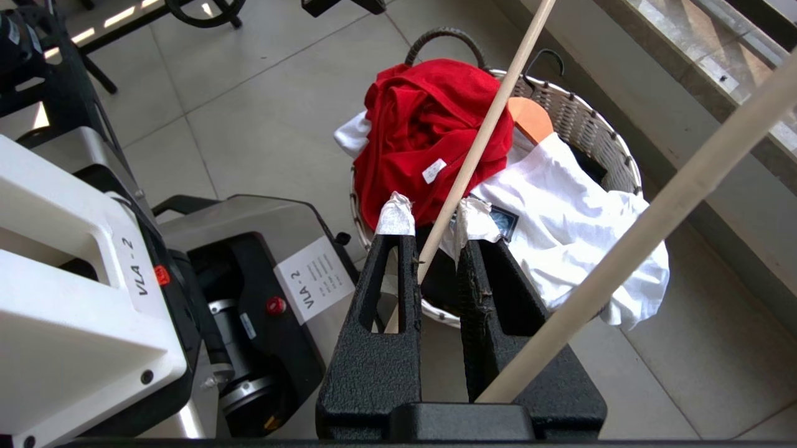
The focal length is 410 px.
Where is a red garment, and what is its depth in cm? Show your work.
Location: (427, 98)
Opposite edges: (368, 225), (447, 59)
Size in the image = sqrt((447 - 368)^2 + (225 - 59)^2) = 184 px
True size: about 22.6 cm
Distance from the camera = focal length * true size / size in the image = 410 * 22.6 / 184 = 50.4 cm
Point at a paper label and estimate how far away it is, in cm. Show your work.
Location: (314, 279)
Opposite edges: (286, 296), (341, 262)
Size in the image = sqrt((341 - 286)^2 + (296 - 262)^2) = 65 px
True size: about 9.6 cm
Distance from the camera = focal length * true size / size in the image = 410 * 9.6 / 65 = 60.6 cm
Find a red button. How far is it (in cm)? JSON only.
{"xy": [275, 303], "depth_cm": 59.8}
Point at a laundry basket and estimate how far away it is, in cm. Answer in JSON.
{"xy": [582, 128], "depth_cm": 54.4}
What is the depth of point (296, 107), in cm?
102.5
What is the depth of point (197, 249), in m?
0.661
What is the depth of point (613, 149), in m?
0.511
